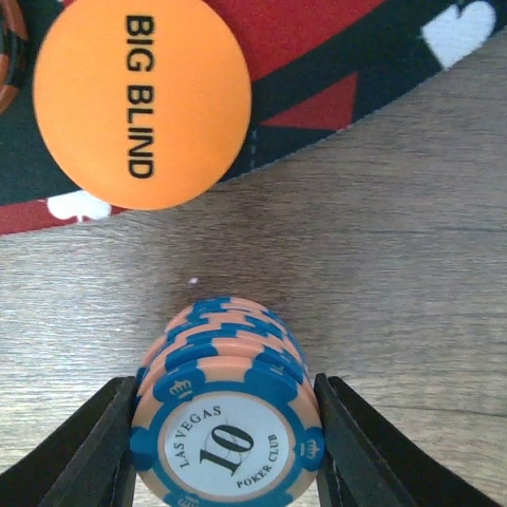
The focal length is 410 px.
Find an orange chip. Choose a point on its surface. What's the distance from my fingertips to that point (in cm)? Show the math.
Where the fingertips would meet: at (225, 402), depth ~ 9.5 cm
Orange chip: at (142, 87), depth ~ 9.1 cm
Forward = object depth - fingertip depth = 9.1 - 9.5 = -0.4 cm
Right of the fingertips ~ -1.9 cm
Down from the fingertips ~ -7.1 cm
Distance = sqrt(forward**2 + right**2 + down**2) = sqrt((-0.4)**2 + (-1.9)**2 + (-7.1)**2) = 7.4 cm
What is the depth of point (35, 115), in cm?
9.6
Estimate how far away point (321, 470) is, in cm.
8.7
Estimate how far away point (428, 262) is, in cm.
10.8
